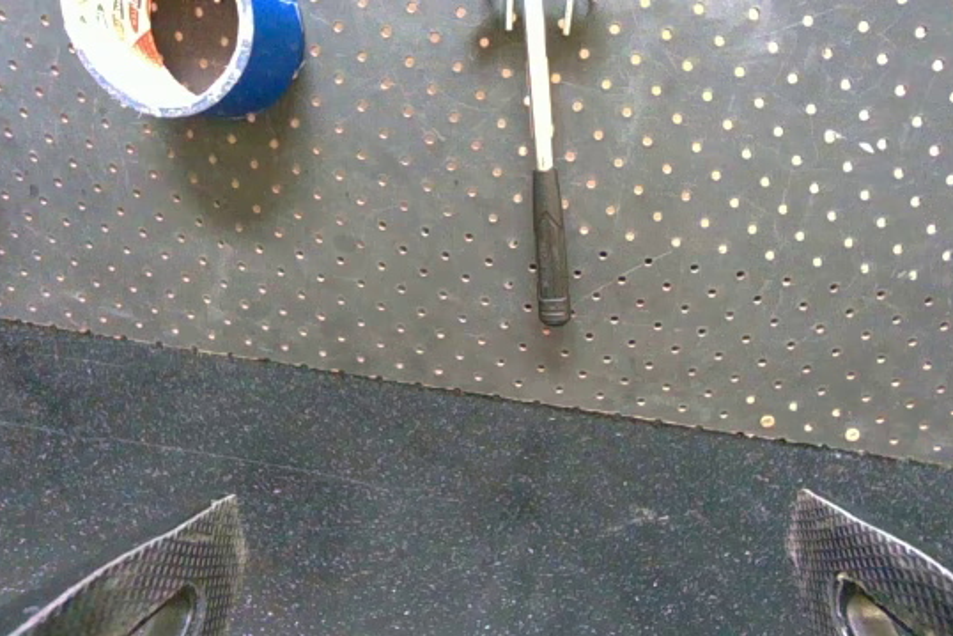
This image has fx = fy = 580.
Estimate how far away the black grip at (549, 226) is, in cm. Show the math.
Physical size ≈ 8.5 cm
Endpoints: (546, 173), (555, 325)
Size in the image = √((555 - 546)² + (325 - 173)²) = 152 px
Distance = focal length · physical size / size in the image = 580 · 8.5 / 152 = 32.4 cm
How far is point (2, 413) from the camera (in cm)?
32.2
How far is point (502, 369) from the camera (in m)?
0.363
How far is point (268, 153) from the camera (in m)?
0.326
